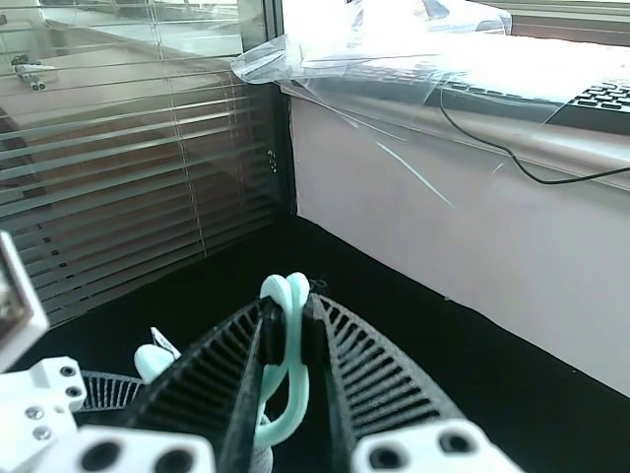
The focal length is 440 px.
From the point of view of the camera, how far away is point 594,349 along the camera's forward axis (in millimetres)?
516

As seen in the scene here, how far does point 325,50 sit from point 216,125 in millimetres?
211

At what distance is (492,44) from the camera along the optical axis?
636 millimetres

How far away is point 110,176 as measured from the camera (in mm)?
624

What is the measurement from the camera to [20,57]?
1.662ft

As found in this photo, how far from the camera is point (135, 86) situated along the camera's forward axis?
1.967 feet

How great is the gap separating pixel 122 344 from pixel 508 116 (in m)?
0.56

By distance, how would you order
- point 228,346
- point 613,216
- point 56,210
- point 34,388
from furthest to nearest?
point 56,210 → point 613,216 → point 34,388 → point 228,346

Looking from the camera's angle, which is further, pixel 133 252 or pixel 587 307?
pixel 133 252

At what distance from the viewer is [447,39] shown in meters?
0.64

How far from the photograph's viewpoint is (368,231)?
0.73m

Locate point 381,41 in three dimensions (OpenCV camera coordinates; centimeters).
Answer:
(7.8, -27.6, 63.1)

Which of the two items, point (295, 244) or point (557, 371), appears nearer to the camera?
point (557, 371)

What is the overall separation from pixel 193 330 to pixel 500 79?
1.662ft

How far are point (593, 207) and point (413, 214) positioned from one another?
0.785 ft

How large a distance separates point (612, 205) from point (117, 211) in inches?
24.31

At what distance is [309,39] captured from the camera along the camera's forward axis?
0.63 m

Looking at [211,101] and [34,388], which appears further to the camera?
[211,101]

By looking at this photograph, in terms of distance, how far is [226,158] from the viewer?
73.7 centimetres

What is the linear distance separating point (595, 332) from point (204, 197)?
0.58m

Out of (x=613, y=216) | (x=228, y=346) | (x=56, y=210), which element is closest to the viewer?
(x=228, y=346)

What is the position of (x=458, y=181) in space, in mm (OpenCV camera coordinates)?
(161, -67, 543)

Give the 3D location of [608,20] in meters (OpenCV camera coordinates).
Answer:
(0.397, -0.304, 0.620)
